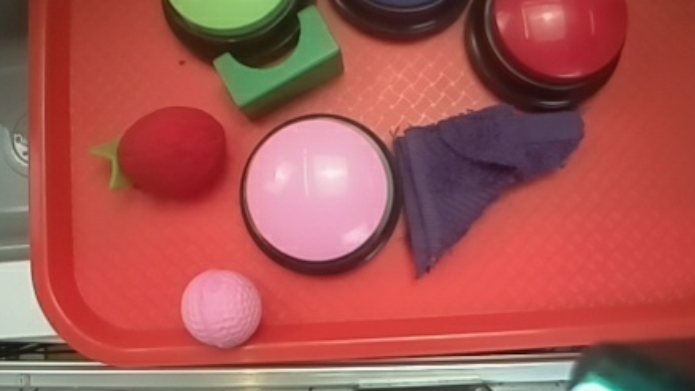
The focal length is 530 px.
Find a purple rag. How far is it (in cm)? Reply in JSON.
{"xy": [476, 177], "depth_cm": 27.7}
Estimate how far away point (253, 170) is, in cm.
26.5
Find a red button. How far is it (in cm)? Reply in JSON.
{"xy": [549, 21], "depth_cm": 26.6}
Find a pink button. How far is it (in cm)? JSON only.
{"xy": [318, 191], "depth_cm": 26.3}
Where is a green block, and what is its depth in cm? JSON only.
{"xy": [280, 61], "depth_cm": 27.6}
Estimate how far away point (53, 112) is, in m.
0.284
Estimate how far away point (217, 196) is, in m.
0.291
